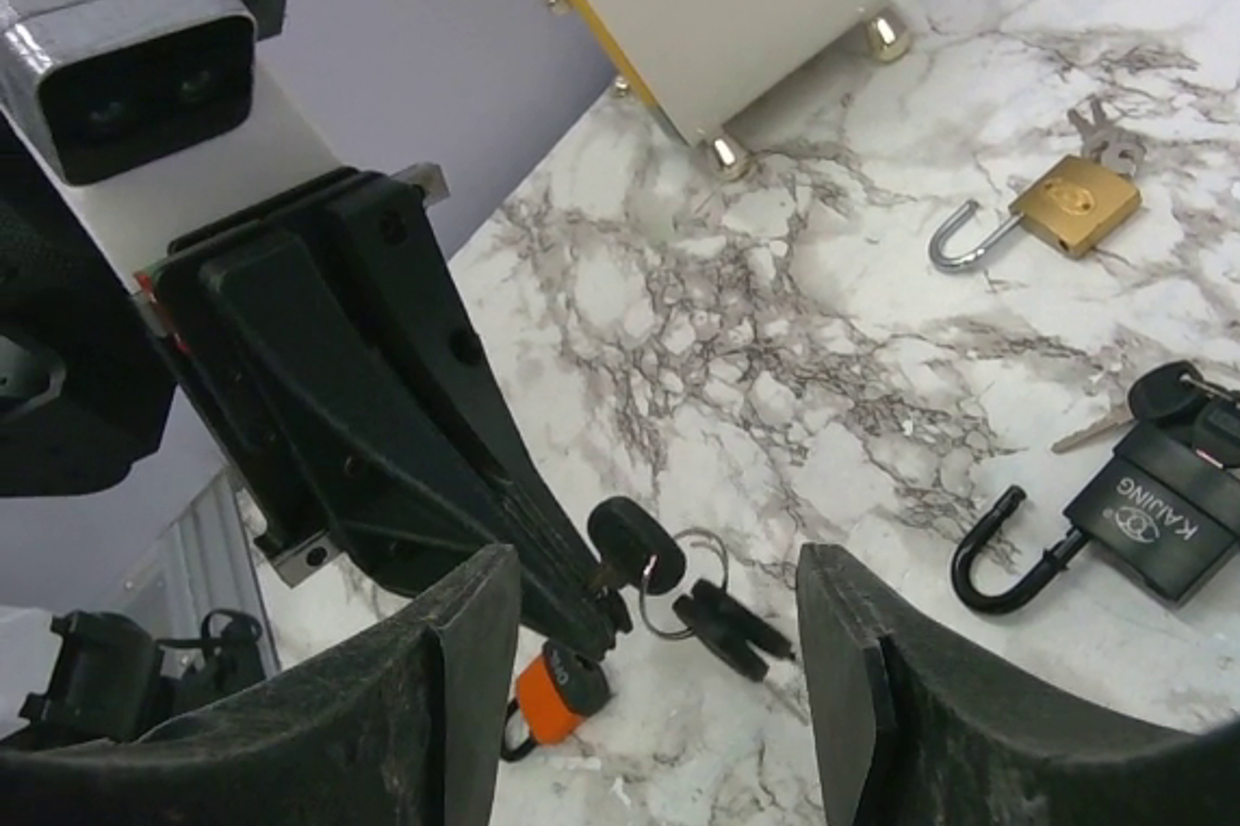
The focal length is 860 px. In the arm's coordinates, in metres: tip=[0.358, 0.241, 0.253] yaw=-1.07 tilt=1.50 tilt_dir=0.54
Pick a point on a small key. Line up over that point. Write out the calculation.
Small key: pixel (1236, 432)
Where the gripper would land: (993, 810)
Gap right in the picture ≈ 0.121 m
Gap up in the picture ≈ 0.111 m
Picture right, in the arm's axes = (cos(yaw), sin(yaw)) = (cos(-1.07), sin(-1.07)) = (0.480, -0.877)
Picture up, in the arm's axes = (-sin(yaw), cos(yaw)) = (0.877, 0.480)
Move = gap right · picture right + gap up · picture up = 0.121 · (0.480, -0.877) + 0.111 · (0.877, 0.480) = (0.155, -0.053) m
Goal = tip + move = (0.358, 0.241) + (0.155, -0.053) = (0.513, 0.188) m
Length of the move = √(0.155² + (-0.053)²) = 0.164 m
Lined up to begin with (within 0.02 m)? 0.164 ≥ 0.02, so no
